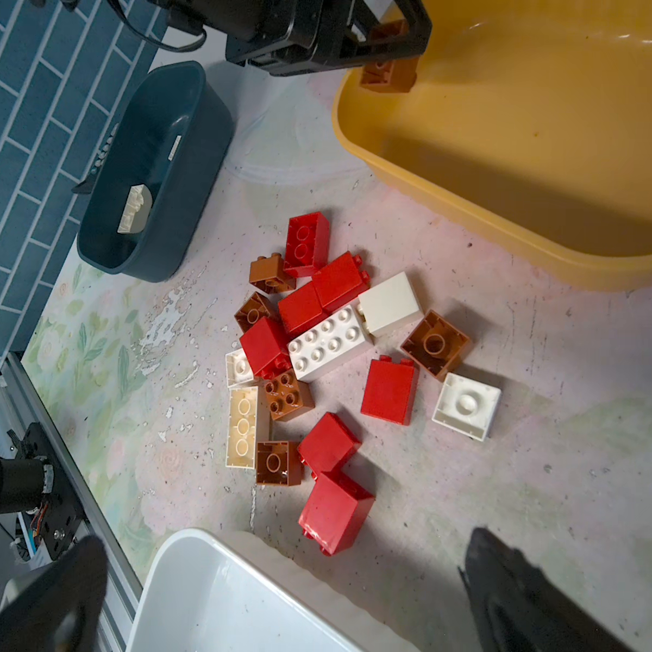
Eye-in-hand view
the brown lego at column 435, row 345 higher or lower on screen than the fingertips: higher
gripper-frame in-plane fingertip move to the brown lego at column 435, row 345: right: 4.3 inches, down: 1.2 inches
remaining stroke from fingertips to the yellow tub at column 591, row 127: 8.2 inches
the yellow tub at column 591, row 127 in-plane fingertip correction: right: 8.0 inches, up: 3.7 inches
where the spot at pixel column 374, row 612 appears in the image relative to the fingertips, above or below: below
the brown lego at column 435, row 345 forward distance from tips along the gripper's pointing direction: 6.4 inches
